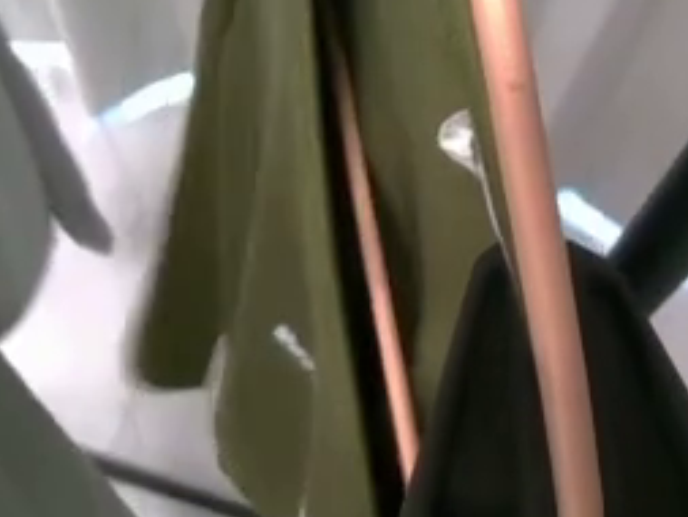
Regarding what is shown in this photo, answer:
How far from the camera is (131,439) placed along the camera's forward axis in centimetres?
110.3

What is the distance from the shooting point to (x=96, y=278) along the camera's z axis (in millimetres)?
1199

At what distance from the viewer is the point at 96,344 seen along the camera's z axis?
1157 mm

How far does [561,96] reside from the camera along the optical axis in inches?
41.52

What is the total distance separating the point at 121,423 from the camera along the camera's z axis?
3.646ft

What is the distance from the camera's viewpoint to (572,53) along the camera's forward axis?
0.985m

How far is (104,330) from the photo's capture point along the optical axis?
1165 millimetres

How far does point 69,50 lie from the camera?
1.242 meters

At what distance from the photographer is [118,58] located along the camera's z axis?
1245 millimetres
